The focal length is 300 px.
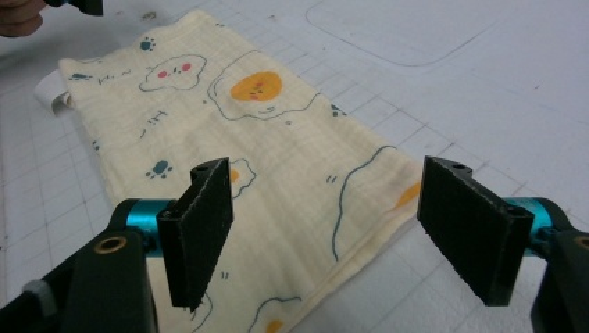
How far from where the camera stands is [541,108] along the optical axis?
6.78 inches

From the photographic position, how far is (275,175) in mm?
172

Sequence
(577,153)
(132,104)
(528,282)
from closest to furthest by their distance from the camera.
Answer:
(528,282) → (577,153) → (132,104)

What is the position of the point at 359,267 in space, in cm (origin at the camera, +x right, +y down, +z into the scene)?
(2.9, 4.5, 13.4)

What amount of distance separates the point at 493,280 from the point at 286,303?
0.085m

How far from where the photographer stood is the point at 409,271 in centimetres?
13.0

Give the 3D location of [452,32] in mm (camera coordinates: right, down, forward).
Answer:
(122, -103, 230)

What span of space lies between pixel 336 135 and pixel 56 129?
22.1cm

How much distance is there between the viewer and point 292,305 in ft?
0.419

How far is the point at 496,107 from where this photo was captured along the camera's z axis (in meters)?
0.178

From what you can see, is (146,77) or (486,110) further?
(146,77)

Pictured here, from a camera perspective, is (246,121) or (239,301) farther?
(246,121)

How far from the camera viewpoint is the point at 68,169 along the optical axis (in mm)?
205

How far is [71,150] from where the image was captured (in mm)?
217

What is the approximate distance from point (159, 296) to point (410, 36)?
0.241 m

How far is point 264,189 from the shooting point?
16.7cm

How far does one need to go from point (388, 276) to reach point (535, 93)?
5.83 inches
